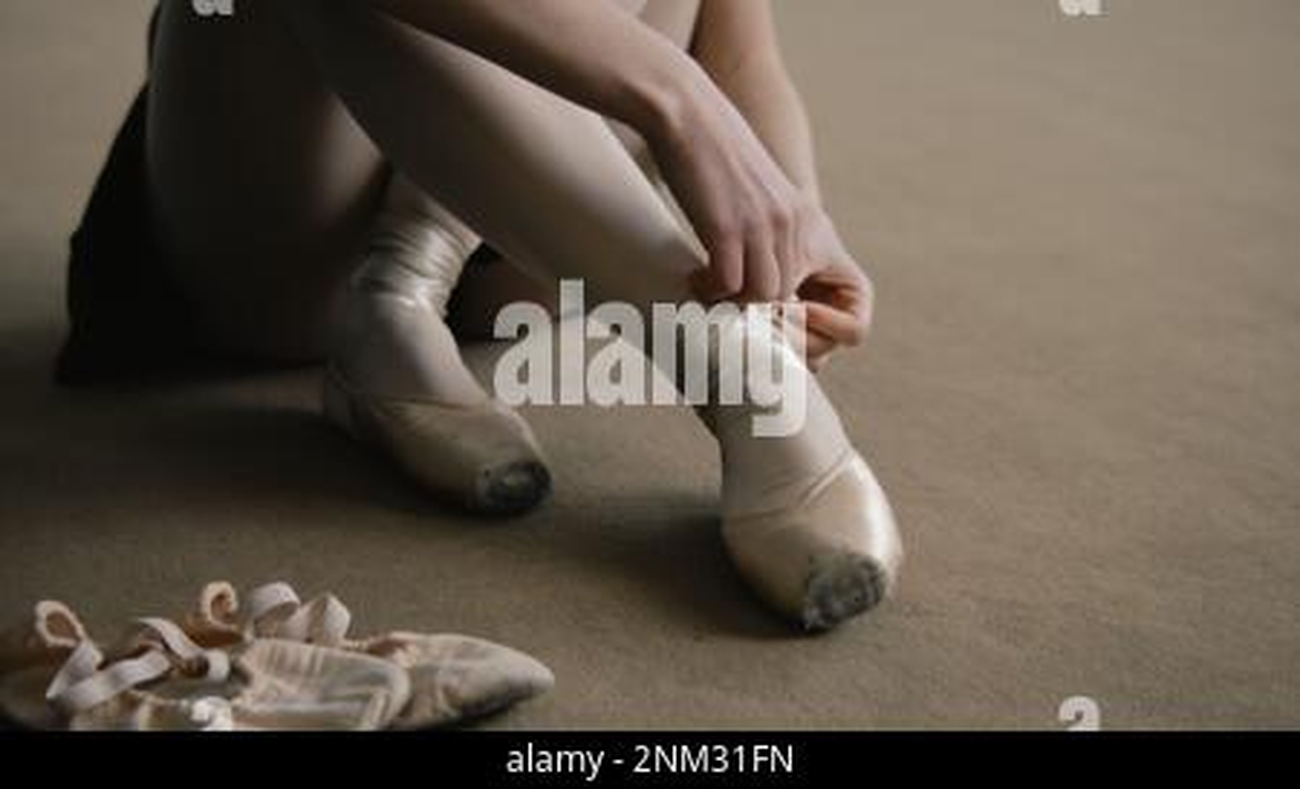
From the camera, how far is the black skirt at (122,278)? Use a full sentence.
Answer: The black skirt at (122,278) appears at a camera distance of 5.9 feet.
